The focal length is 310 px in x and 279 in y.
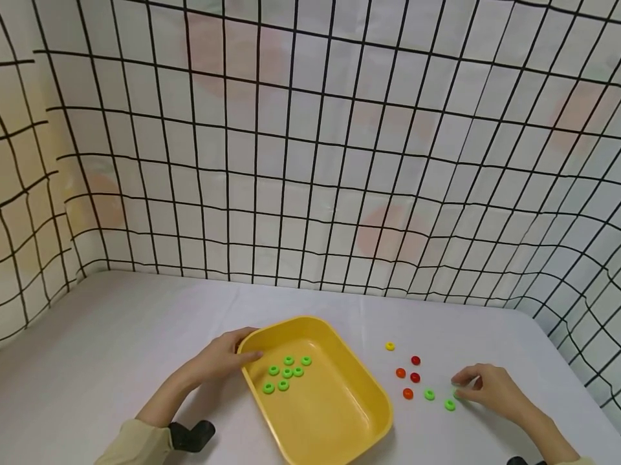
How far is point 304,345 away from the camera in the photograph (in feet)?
1.819

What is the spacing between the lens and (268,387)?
491mm

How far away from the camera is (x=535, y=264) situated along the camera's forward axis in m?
0.657

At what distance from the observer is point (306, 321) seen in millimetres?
555

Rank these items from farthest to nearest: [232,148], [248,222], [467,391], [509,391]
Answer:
1. [248,222]
2. [232,148]
3. [467,391]
4. [509,391]

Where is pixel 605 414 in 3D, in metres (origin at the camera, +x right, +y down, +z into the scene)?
(0.517, 0.356, 0.493)

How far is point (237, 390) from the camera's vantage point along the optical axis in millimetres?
500

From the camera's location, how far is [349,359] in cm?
49.9

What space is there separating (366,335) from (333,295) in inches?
5.22

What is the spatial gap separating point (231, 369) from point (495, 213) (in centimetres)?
56.1

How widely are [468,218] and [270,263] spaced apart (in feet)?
1.407

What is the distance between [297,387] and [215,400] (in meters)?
0.122

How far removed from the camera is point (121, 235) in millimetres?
684

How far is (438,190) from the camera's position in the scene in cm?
56.6

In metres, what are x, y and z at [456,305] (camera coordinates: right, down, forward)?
(0.349, 0.194, 0.714)

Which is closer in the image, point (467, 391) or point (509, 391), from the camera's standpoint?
point (509, 391)

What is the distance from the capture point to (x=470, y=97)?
47.9 centimetres

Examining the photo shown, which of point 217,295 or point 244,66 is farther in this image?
point 217,295

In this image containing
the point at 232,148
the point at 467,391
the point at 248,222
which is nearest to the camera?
the point at 467,391

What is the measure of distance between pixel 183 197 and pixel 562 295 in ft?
2.809

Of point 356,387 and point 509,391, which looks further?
point 356,387

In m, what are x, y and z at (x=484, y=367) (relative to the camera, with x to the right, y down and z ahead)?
(0.279, 0.243, 0.474)

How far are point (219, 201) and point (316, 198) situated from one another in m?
0.187
